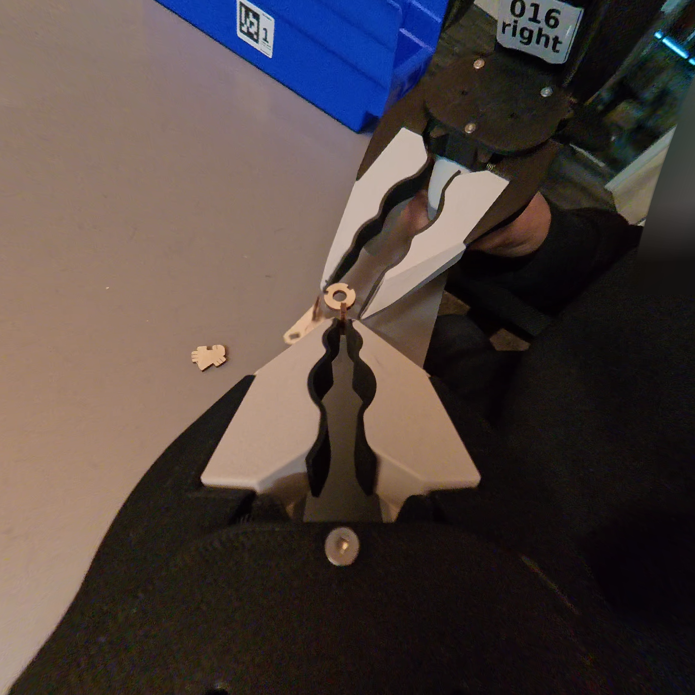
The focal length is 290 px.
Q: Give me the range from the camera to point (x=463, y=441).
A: 7.4 cm.
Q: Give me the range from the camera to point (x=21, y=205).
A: 16.4 cm.
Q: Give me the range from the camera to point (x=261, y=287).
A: 19.5 cm.
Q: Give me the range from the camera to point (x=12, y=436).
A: 12.0 cm.
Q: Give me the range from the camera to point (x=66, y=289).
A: 15.2 cm.
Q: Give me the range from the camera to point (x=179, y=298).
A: 17.2 cm.
